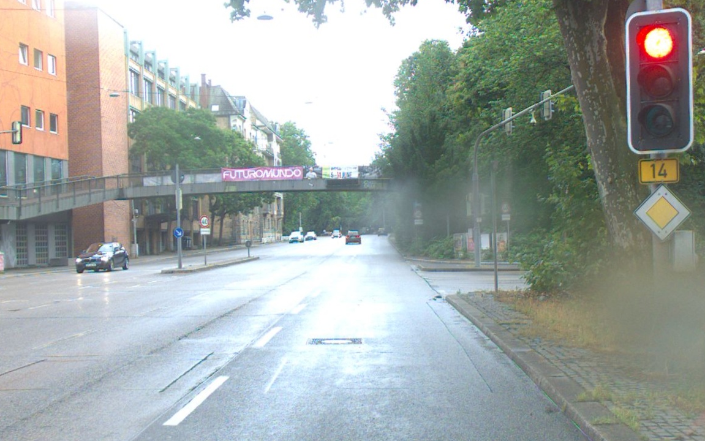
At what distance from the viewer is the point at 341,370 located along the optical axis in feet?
37.4

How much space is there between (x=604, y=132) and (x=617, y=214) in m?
1.79

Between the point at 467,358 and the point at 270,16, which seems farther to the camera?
the point at 270,16

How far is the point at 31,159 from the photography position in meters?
67.2

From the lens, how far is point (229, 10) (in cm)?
1848

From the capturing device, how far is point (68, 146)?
7276 centimetres

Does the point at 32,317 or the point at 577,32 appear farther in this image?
the point at 577,32

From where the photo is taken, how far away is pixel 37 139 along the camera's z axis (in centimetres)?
6825

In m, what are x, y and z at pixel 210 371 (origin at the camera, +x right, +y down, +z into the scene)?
(-1.64, 1.65, 11.42)

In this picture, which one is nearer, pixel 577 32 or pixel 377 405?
pixel 377 405

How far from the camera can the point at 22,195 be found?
5856 centimetres

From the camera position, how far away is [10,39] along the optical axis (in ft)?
213

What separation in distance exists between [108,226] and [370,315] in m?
62.6

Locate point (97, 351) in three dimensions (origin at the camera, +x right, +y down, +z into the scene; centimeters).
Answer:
(-350, 172, 1366)

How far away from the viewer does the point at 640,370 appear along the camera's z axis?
10.2 metres

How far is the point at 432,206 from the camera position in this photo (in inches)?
2434

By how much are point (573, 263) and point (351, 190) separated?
56.0 meters

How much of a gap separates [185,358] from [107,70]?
70.8 m

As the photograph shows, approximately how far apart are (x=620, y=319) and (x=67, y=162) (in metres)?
62.6

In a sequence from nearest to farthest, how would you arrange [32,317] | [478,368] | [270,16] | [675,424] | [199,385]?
[675,424] → [199,385] → [478,368] → [32,317] → [270,16]

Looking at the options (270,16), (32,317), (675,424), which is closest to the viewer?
(675,424)

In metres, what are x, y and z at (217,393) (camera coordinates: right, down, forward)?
(-1.31, 1.60, 9.64)

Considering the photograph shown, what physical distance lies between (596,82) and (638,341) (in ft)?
36.1
